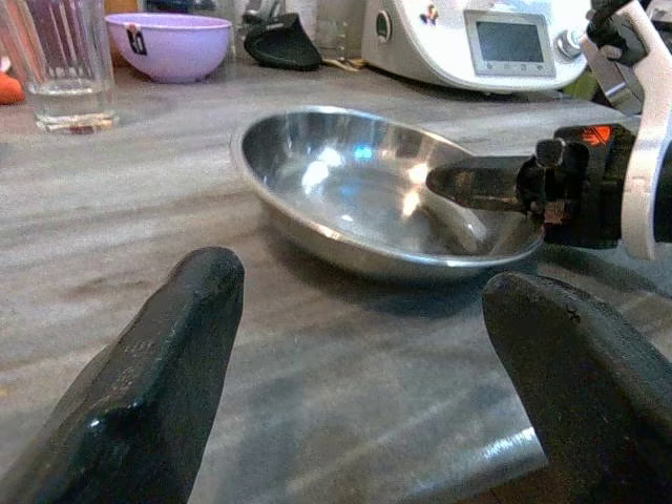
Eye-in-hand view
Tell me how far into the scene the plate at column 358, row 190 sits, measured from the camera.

257 mm

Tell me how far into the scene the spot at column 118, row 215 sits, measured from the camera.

222 mm

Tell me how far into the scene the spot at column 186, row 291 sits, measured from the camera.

76 mm

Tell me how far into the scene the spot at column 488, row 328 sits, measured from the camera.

108 mm

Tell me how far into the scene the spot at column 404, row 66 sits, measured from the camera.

544 mm

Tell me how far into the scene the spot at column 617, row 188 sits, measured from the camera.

182 mm

